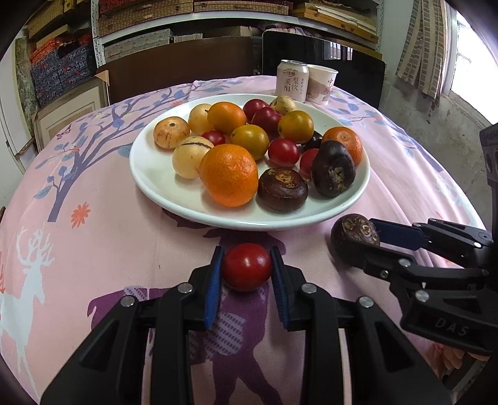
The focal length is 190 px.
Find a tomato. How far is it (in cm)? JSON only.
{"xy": [246, 267], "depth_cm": 9.9}
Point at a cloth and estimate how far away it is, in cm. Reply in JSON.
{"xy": [93, 249], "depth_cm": 12.9}
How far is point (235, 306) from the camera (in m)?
0.112
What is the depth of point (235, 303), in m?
0.113
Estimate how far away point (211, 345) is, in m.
0.094
